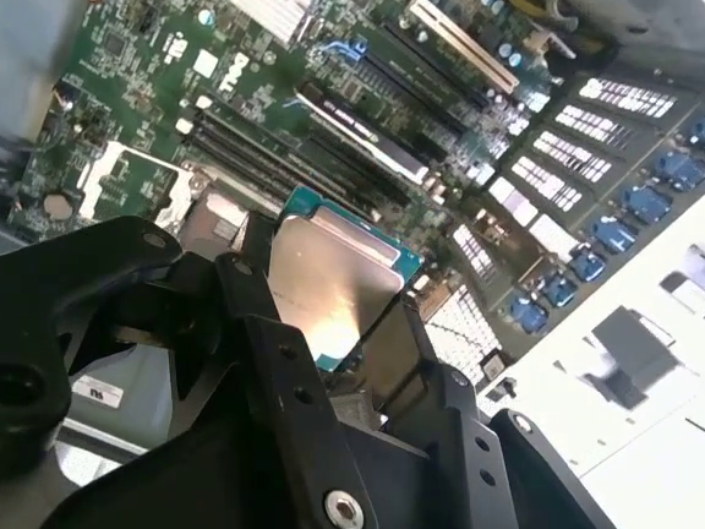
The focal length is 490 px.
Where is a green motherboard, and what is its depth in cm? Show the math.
Position in the image: (175, 86)
Opposite edges: (51, 109), (519, 132)
Size in pixels = √((519 − 51)² + (132 − 109)²) = 469 px
True size ≈ 32.5 cm
Depth = focal length × true size / size in pixels = 490 × 32.5 / 469 = 34.0 cm
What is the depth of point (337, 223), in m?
0.135
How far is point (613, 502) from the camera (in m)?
0.610
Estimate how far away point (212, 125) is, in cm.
33.3
